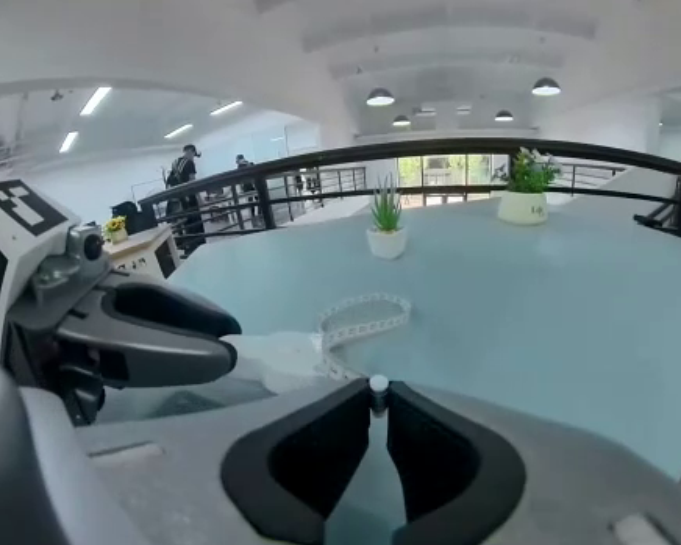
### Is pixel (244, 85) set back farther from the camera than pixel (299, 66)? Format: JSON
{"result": false}

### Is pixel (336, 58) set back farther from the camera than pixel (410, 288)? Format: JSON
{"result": true}

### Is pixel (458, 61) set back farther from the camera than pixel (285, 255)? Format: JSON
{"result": true}

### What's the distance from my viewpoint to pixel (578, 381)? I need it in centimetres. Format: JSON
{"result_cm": 11}

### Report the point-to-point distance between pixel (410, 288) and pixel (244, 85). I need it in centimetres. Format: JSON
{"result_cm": 433}

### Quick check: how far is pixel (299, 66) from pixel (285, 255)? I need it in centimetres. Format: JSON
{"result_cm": 535}

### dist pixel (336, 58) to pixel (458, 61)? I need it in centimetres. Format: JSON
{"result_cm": 265}

